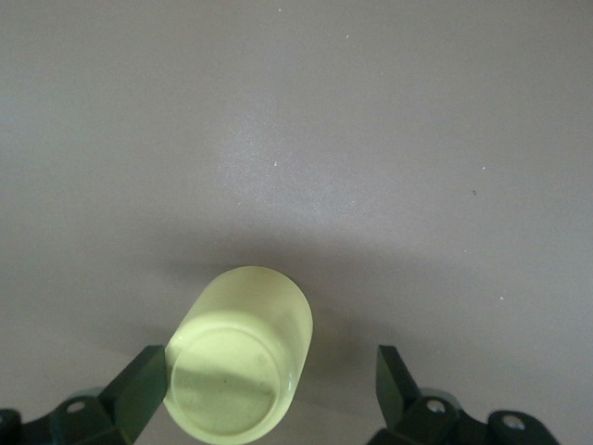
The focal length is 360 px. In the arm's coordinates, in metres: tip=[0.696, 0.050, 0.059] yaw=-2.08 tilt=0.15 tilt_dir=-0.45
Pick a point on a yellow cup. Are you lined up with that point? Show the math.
Yellow cup: at (237, 349)
Going straight down, the gripper lands at: (275, 354)
Error right in the image ~ -0.013 m
Error up in the image ~ 0.009 m
Image right, in the arm's axes = (cos(yaw), sin(yaw)) = (cos(-2.08), sin(-2.08)) = (-0.487, -0.873)
Image up, in the arm's axes = (-sin(yaw), cos(yaw)) = (0.873, -0.487)
Move = error right * image right + error up * image up = -0.013 * (-0.487, -0.873) + 0.009 * (0.873, -0.487) = (0.014, 0.007) m
Target = tip + move = (0.696, 0.050) + (0.014, 0.007) = (0.710, 0.057) m
Length of the move = sqrt(0.014**2 + 0.007**2) = 0.016 m
Lined up (within 0.02 m)? 0.016 < 0.02, so yes
